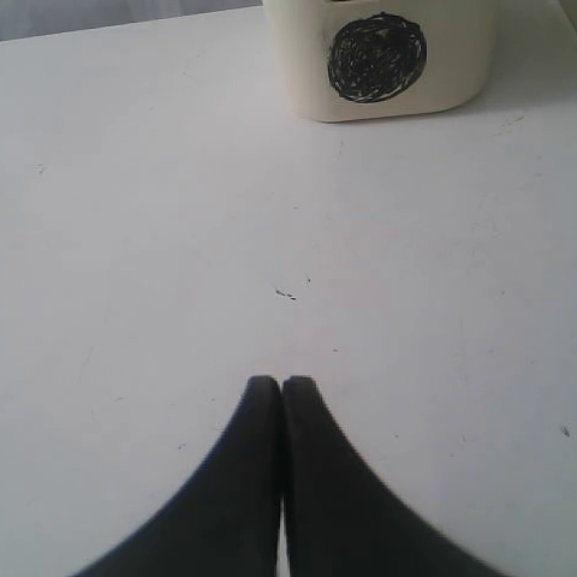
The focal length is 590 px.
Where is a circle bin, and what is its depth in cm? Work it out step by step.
Pixel: (378, 60)
Opposite edges: (279, 60), (489, 60)
Apparent size = 489 - 279 = 210 px
Actual size: about 14.2 cm
Distance from the camera = focal length * actual size / apparent size = 590 * 14.2 / 210 = 39.9 cm
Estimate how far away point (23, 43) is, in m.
0.698
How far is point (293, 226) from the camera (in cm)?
36.5
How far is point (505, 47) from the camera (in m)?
0.496
